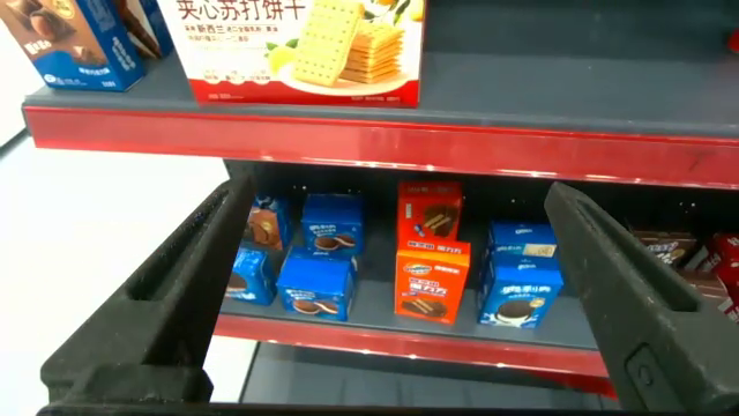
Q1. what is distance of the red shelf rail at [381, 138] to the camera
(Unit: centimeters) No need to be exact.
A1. 34

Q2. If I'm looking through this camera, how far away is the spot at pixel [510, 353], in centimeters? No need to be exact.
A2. 66

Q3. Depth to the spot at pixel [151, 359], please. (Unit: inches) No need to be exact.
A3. 3

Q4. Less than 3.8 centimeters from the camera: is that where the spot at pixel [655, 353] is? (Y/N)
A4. N.

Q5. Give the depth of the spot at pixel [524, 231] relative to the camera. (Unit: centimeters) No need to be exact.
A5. 63

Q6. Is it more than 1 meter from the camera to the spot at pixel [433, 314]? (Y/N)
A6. N.

